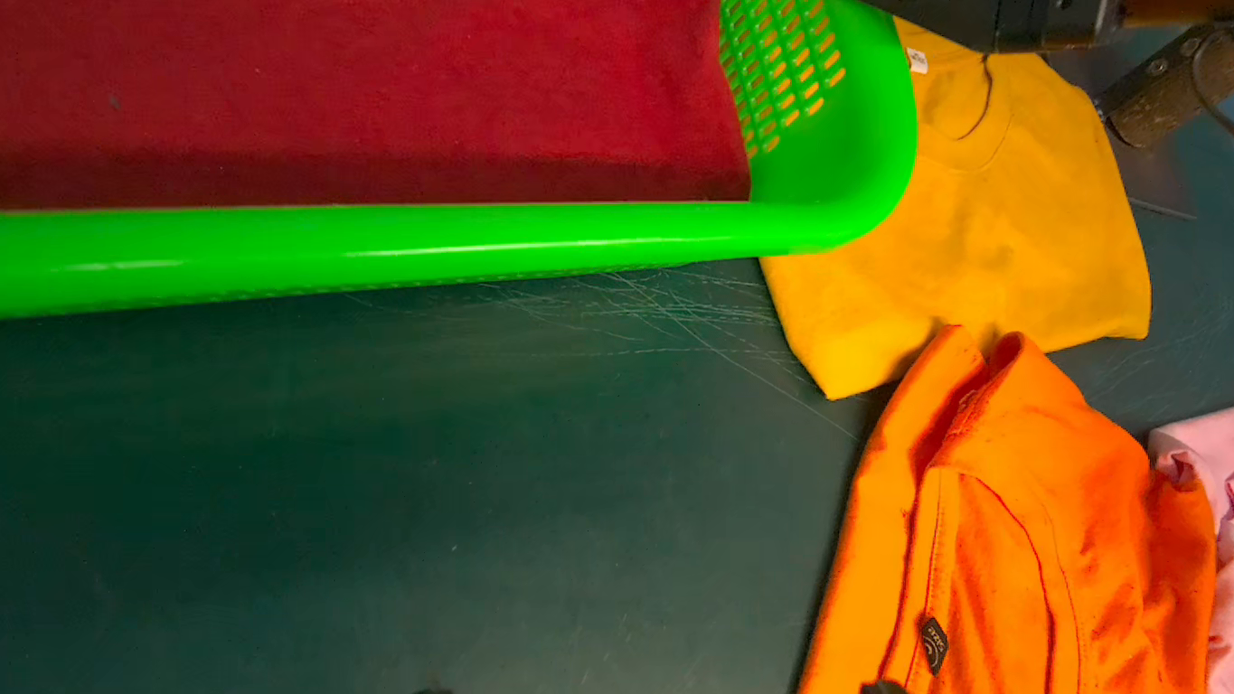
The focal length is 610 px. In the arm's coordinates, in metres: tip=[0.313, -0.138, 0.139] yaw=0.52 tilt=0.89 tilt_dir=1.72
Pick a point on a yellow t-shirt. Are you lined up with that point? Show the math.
Yellow t-shirt: at (1007, 245)
Where the gripper would land if it went straight down: (513, 608)
Gap right in the picture ≈ 0.266 m
Gap up in the picture ≈ 0.173 m
Picture right, in the arm's axes = (cos(yaw), sin(yaw)) = (cos(0.52), sin(0.52)) = (0.868, 0.497)
Picture up, in the arm's axes = (-sin(yaw), cos(yaw)) = (-0.497, 0.868)
Move = gap right × picture right + gap up × picture up = 0.266 × (0.868, 0.497) + 0.173 × (-0.497, 0.868) = (0.145, 0.282) m
Goal = tip + move = (0.313, -0.138) + (0.145, 0.282) = (0.458, 0.144) m
Length of the move = √(0.145² + 0.282²) = 0.317 m
Lined up (within 0.02 m)? 0.317 ≥ 0.02, so no
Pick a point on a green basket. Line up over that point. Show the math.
Green basket: at (814, 52)
Where the gripper would land if it went straight down: (513, 608)
Gap right in the picture ≈ 0.090 m
Gap up in the picture ≈ 0.191 m
Picture right, in the arm's axes = (cos(yaw), sin(yaw)) = (cos(0.52), sin(0.52)) = (0.868, 0.497)
Picture up, in the arm's axes = (-sin(yaw), cos(yaw)) = (-0.497, 0.868)
Move = gap right × picture right + gap up × picture up = 0.090 × (0.868, 0.497) + 0.191 × (-0.497, 0.868) = (-0.017, 0.211) m
Goal = tip + move = (0.313, -0.138) + (-0.017, 0.211) = (0.296, 0.073) m
Length of the move = √((-0.017)² + 0.211²) = 0.212 m
Already lined up (within 0.02 m)? 0.212 ≥ 0.02, so no
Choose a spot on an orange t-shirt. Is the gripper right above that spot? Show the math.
Orange t-shirt: at (1019, 539)
Where the gripper would land if it went straight down: (513, 608)
Gap right in the picture ≈ 0.240 m
Gap up in the picture ≈ 0.021 m
Picture right, in the arm's axes = (cos(yaw), sin(yaw)) = (cos(0.52), sin(0.52)) = (0.868, 0.497)
Picture up, in the arm's axes = (-sin(yaw), cos(yaw)) = (-0.497, 0.868)
Move = gap right × picture right + gap up × picture up = 0.240 × (0.868, 0.497) + 0.021 × (-0.497, 0.868) = (0.198, 0.138) m
Goal = tip + move = (0.313, -0.138) + (0.198, 0.138) = (0.511, 0.000) m
Length of the move = √(0.198² + 0.138²) = 0.241 m
Lined up (within 0.02 m)? 0.241 ≥ 0.02, so no
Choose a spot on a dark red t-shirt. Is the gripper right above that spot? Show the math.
Dark red t-shirt: at (103, 19)
Where the gripper would land if it went straight down: (513, 608)
Gap right in the picture ≈ -0.146 m
Gap up in the picture ≈ 0.169 m
Picture right, in the arm's axes = (cos(yaw), sin(yaw)) = (cos(0.52), sin(0.52)) = (0.868, 0.497)
Picture up, in the arm's axes = (-sin(yaw), cos(yaw)) = (-0.497, 0.868)
Move = gap right × picture right + gap up × picture up = -0.146 × (0.868, 0.497) + 0.169 × (-0.497, 0.868) = (-0.211, 0.074) m
Goal = tip + move = (0.313, -0.138) + (-0.211, 0.074) = (0.102, -0.064) m
Length of the move = √((-0.211)² + 0.074²) = 0.224 m
Lined up (within 0.02 m)? 0.224 ≥ 0.02, so no
